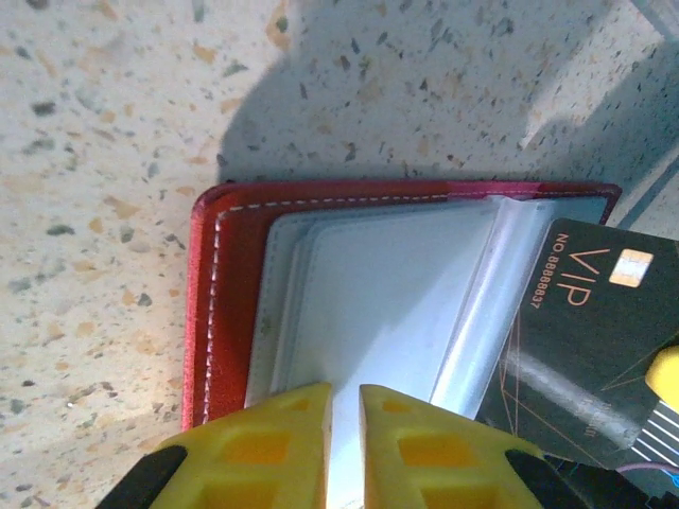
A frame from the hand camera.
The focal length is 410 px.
Would the dark VIP card at pixel [597, 315] survive a crop that discards the right half of the image?
Answer:
no
In the camera's view, would moving the gripper a little to the left bring it sideways nearer to the dark VIP card at pixel [597, 315]?
Answer:
no
